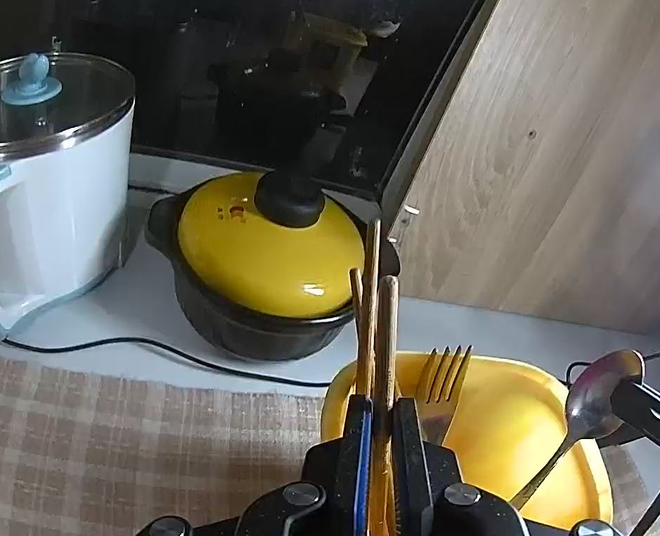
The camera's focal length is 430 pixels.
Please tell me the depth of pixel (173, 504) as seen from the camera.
22.7 cm.
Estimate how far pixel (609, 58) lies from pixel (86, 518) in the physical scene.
53.8 cm.
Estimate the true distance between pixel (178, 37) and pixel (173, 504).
39.1 cm.
